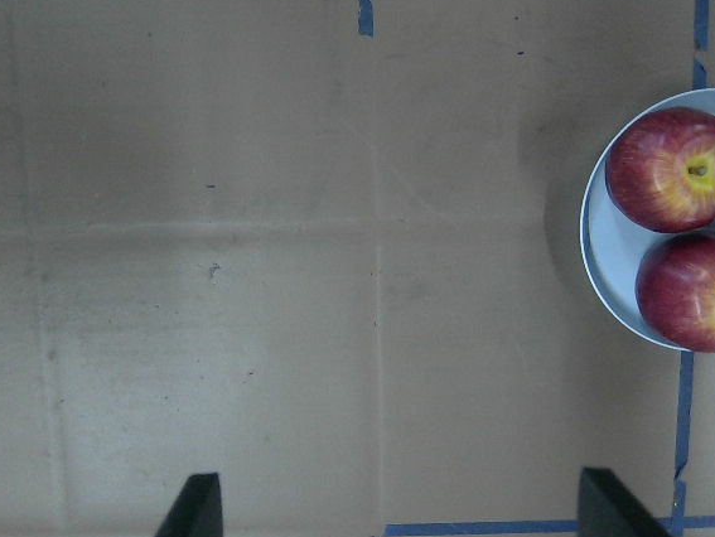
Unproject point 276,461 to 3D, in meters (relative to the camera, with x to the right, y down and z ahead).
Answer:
(-0.061, 0.147, 0.443)

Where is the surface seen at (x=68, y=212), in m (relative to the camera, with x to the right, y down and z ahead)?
(-0.208, -0.040, 0.422)

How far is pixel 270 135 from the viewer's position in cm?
41.6

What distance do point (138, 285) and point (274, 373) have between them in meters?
0.12

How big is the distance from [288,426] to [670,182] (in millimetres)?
307

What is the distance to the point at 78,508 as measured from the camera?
44.7cm

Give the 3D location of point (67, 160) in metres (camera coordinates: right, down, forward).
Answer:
(-0.207, -0.077, 0.418)

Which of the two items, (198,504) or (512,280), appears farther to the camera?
(512,280)

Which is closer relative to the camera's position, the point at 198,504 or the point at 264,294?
the point at 198,504

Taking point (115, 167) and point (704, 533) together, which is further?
point (704, 533)

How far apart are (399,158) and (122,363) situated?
25.3cm

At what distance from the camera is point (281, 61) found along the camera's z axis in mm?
411

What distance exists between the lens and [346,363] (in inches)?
17.10

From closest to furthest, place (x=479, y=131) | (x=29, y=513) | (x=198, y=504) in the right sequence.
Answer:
(x=198, y=504) < (x=479, y=131) < (x=29, y=513)

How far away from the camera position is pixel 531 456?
0.44 metres

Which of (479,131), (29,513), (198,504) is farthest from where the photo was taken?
(29,513)

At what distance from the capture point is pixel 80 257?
426mm

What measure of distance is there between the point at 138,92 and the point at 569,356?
364 millimetres

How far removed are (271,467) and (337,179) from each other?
0.22 meters

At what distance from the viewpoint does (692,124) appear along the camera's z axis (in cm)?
35.3

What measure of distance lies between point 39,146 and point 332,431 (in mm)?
296

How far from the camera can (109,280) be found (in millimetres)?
427

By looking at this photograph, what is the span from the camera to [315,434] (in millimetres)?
440
